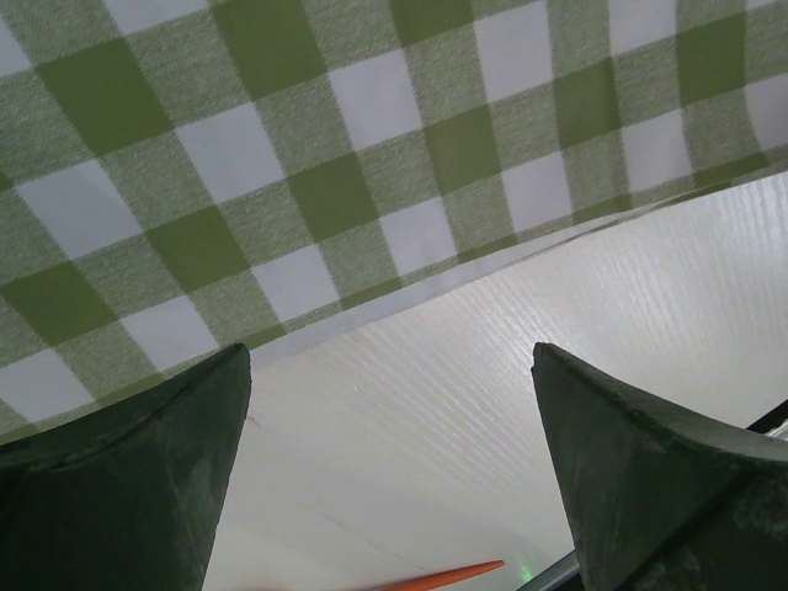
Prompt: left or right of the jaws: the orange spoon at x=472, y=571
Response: Right, as far as I can tell.

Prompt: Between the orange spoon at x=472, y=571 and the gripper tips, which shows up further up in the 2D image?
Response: In the 2D image, the gripper tips appear further up.

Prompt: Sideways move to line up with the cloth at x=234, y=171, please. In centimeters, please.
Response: It's 4.9 centimeters to the left.

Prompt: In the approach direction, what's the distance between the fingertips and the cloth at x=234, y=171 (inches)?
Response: Estimated 1.8 inches.

